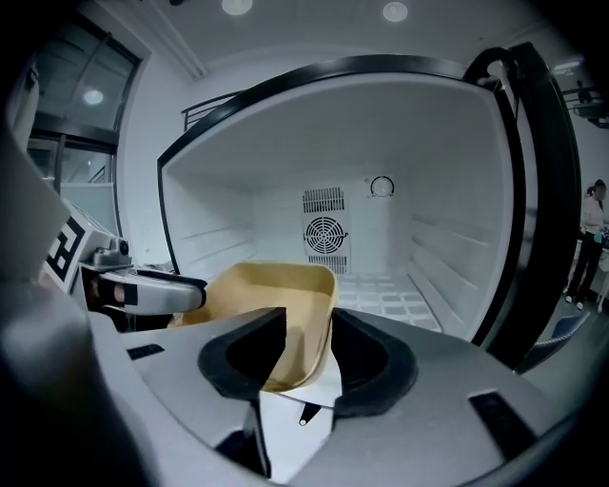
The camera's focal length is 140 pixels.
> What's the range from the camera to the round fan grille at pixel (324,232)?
0.301 meters.
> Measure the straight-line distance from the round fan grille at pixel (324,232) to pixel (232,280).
0.200 meters.
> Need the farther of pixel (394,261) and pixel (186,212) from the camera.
Pixel (394,261).
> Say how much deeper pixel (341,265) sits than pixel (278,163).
0.093 meters.
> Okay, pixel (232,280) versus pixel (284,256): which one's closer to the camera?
Pixel (232,280).
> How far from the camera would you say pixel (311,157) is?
0.214 meters.
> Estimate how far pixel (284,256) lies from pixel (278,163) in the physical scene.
0.218 meters.
